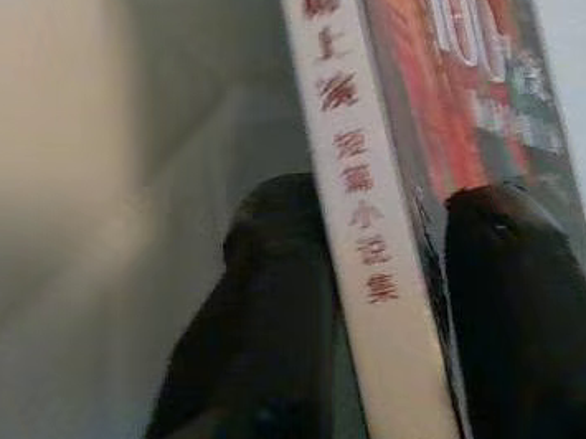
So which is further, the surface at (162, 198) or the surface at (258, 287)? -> the surface at (162, 198)
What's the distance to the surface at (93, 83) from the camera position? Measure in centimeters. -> about 15.5 cm
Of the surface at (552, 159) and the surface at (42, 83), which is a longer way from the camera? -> the surface at (552, 159)
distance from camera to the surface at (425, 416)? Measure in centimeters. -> about 7.2 cm
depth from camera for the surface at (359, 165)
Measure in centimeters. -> about 7.4 cm
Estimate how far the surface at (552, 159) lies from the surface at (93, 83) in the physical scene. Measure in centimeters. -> about 12.1 cm
